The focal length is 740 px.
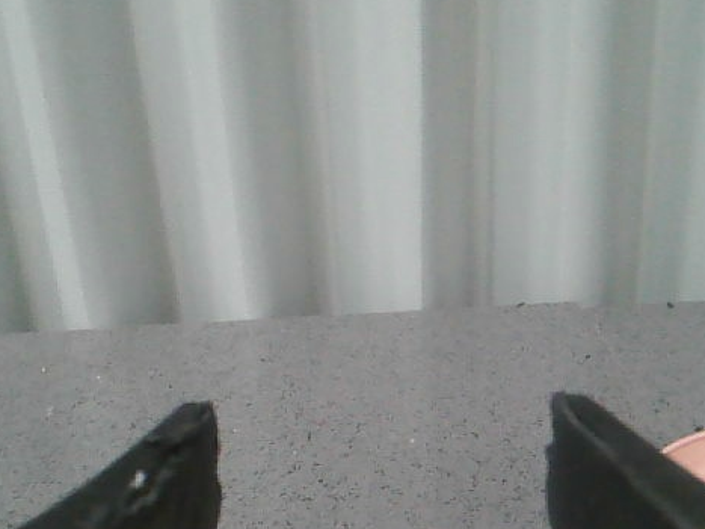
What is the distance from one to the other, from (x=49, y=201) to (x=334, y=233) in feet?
0.792

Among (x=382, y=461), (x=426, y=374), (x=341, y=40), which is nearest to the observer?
(x=382, y=461)

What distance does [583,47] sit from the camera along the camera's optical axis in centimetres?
59.1

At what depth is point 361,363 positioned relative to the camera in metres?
0.583

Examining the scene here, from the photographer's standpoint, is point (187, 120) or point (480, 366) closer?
point (480, 366)

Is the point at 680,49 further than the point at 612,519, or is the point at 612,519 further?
the point at 680,49

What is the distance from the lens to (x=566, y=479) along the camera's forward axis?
10.3 centimetres

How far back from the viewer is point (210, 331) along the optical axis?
663 millimetres

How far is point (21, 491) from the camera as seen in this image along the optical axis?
454 millimetres

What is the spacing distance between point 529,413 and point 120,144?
399 millimetres

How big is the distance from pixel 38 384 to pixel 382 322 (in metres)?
0.280

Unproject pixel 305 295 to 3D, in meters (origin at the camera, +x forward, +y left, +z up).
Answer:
(0.692, 0.043, -0.029)

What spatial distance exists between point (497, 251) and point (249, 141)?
23.7 cm

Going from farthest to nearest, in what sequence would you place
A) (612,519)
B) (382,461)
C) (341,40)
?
(341,40), (382,461), (612,519)

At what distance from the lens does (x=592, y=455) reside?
9.3 cm

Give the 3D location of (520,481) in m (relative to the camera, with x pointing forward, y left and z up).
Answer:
(0.427, -0.097, -0.125)

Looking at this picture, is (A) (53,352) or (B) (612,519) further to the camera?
(A) (53,352)

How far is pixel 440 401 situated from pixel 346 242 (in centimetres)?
19.9

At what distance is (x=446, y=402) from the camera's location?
518mm

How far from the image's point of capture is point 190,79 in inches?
24.14

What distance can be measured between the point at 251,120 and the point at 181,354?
201 mm

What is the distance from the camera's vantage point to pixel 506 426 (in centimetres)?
48.3

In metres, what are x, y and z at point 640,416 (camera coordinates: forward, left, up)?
(0.483, -0.189, -0.100)
